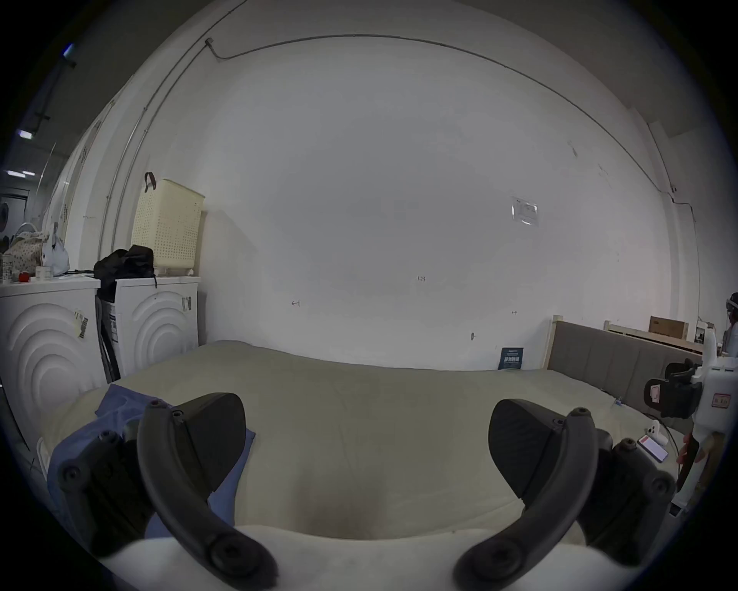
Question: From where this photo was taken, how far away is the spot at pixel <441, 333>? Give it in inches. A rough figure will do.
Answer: About 44 in.

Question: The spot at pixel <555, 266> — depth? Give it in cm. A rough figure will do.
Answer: That's 110 cm.

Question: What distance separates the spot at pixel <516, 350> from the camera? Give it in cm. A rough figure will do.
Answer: The camera is 112 cm from the spot at pixel <516, 350>.

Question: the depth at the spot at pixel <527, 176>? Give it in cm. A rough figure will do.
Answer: Approximately 107 cm.

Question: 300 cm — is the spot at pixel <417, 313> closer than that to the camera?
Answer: Yes.

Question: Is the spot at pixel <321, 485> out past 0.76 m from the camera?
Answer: No.

